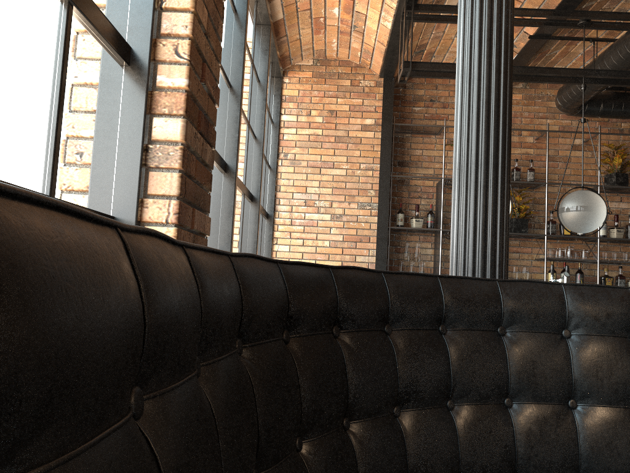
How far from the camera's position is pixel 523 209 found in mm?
5976

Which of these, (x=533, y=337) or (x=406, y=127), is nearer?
(x=533, y=337)

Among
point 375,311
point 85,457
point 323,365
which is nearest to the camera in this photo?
point 85,457

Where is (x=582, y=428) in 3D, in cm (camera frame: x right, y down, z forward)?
(65, 47, 133)

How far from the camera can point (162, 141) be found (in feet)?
5.86

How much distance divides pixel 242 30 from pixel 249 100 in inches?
33.2

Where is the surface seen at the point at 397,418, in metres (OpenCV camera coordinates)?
(0.18, 0.39, 1.17)

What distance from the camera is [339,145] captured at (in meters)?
6.00

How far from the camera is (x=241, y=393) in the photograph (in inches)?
26.2

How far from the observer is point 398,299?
1234 millimetres

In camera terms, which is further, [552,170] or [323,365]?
[552,170]

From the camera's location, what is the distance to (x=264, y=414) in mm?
757

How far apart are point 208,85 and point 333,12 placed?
3.44 meters

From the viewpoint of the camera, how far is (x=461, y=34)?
2.00 metres

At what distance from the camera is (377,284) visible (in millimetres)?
1201

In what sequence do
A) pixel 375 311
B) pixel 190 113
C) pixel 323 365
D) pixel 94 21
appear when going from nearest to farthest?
pixel 323 365, pixel 375 311, pixel 94 21, pixel 190 113

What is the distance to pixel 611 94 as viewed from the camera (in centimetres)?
570

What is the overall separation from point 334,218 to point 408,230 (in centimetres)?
95

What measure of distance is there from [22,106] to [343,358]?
0.89 meters

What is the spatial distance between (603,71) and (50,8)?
4240mm

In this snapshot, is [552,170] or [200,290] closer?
[200,290]

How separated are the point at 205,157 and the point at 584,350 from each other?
142cm

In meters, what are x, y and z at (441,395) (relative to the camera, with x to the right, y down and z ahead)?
(0.29, 0.36, 1.25)
